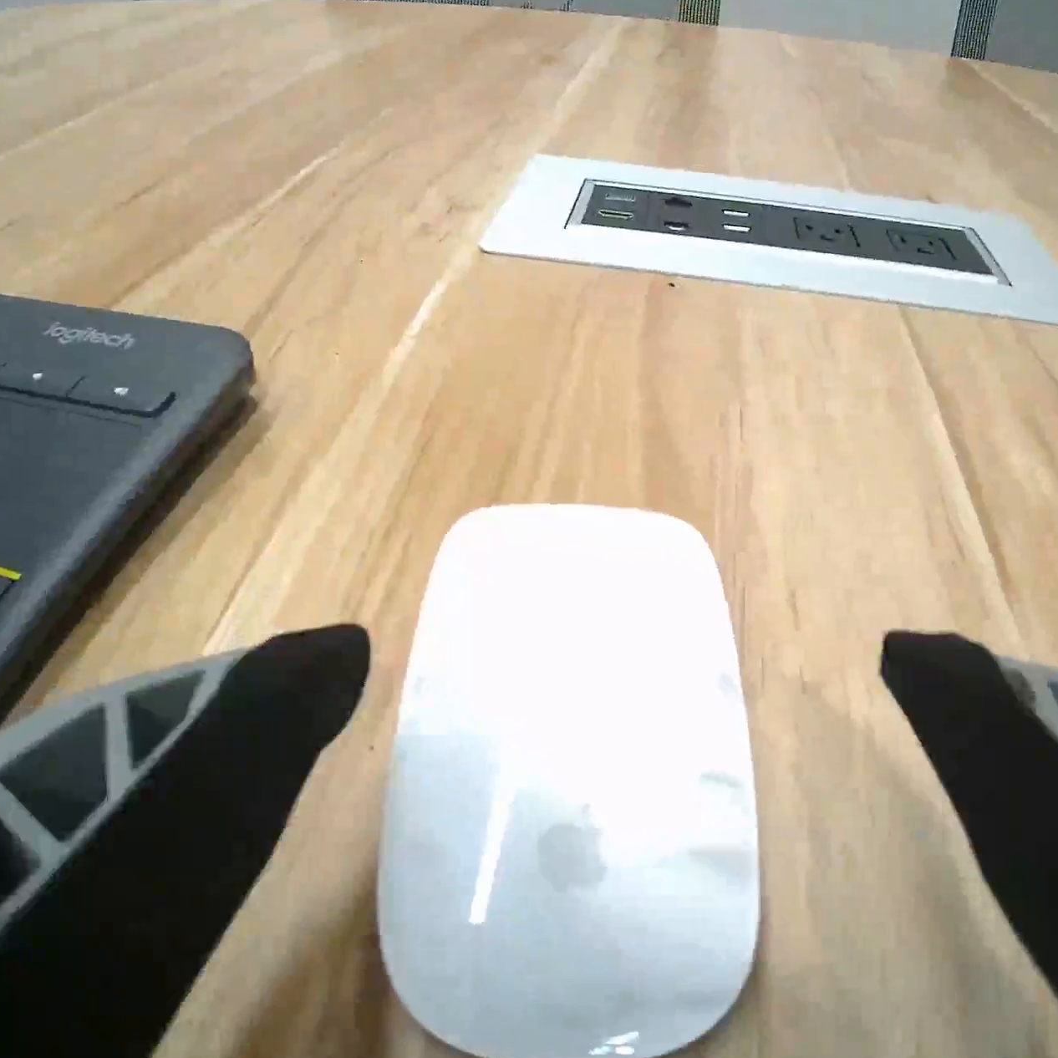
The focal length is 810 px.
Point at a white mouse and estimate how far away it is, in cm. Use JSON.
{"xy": [571, 840], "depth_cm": 12.4}
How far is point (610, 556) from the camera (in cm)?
17.9
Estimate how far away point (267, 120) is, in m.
0.434
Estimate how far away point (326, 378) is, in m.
0.236
